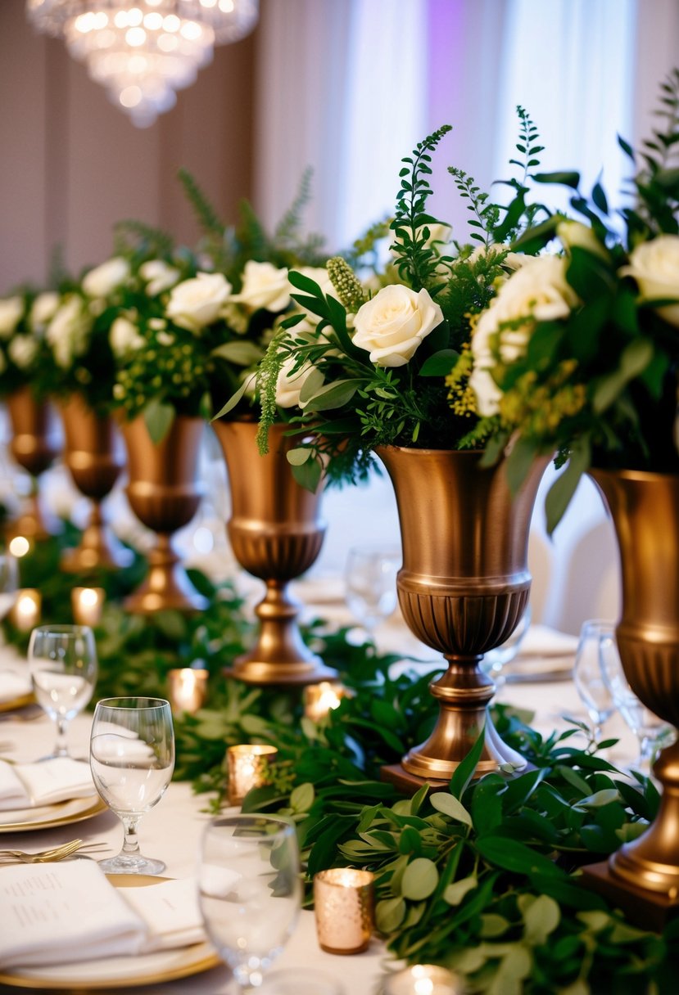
Q: which is larger the rose gold votive holder at x=343, y=910 or the floral arrangement at x=394, y=331
A: the floral arrangement
Q: Measure the width of the clear drinking glass at x=132, y=769 from the image.
A: 0.07 metres
Q: Give me the width of the rose gold votive holder at x=343, y=910, please.
A: 0.05 metres
